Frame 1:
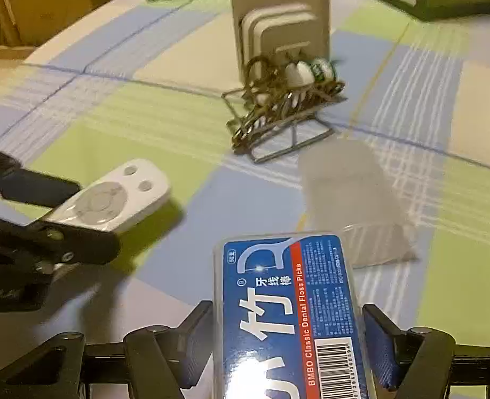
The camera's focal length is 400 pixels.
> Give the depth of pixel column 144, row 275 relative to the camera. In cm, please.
21.0
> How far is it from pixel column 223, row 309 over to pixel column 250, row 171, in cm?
14.6
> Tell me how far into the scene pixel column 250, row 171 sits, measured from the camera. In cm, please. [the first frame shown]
26.2
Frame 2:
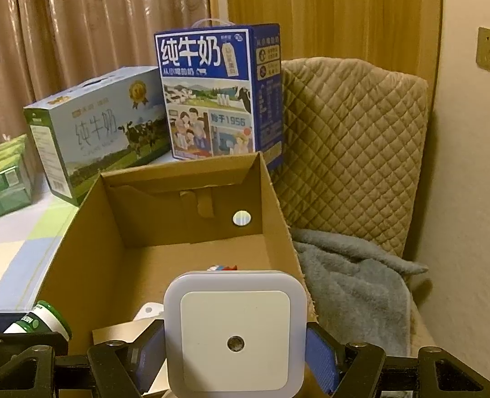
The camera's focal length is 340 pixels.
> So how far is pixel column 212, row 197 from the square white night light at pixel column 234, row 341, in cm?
32.7
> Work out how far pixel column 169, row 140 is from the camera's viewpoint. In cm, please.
75.6
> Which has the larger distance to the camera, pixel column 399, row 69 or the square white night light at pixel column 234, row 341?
pixel column 399, row 69
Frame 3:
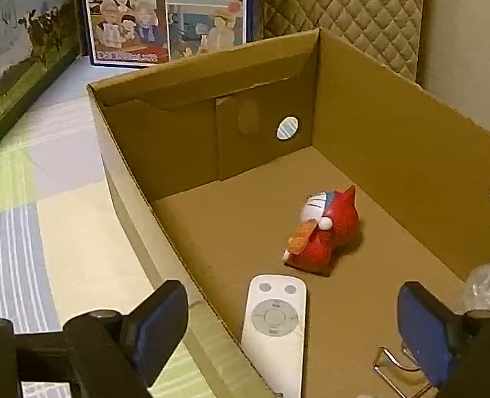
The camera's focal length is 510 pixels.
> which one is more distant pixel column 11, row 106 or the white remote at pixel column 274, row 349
pixel column 11, row 106
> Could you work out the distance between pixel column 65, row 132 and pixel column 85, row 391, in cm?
50.1
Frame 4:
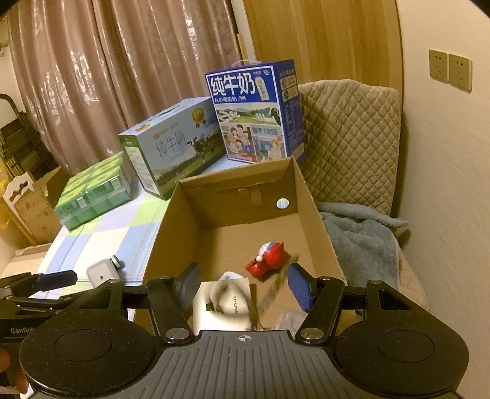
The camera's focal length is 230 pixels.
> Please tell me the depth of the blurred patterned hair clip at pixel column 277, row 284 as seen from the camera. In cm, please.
34.4
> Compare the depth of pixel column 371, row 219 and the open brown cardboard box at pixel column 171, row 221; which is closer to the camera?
open brown cardboard box at pixel column 171, row 221
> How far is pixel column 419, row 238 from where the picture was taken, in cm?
66.6
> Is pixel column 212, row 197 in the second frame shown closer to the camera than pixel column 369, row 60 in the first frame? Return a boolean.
false
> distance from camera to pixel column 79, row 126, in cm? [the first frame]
31.6
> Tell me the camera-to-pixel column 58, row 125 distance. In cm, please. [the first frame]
32.1
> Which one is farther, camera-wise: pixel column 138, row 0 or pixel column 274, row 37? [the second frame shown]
pixel column 138, row 0
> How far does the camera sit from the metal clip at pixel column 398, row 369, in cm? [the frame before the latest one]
31.3
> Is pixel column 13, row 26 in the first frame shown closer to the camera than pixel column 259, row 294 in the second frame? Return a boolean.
false
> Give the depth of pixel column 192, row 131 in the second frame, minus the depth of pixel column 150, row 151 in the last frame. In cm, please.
14.3
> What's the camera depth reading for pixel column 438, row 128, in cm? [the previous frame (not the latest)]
33.8
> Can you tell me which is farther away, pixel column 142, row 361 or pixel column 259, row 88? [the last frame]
pixel column 259, row 88
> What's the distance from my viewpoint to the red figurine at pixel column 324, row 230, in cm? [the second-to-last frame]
36.3
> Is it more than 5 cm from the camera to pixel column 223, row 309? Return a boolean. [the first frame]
true
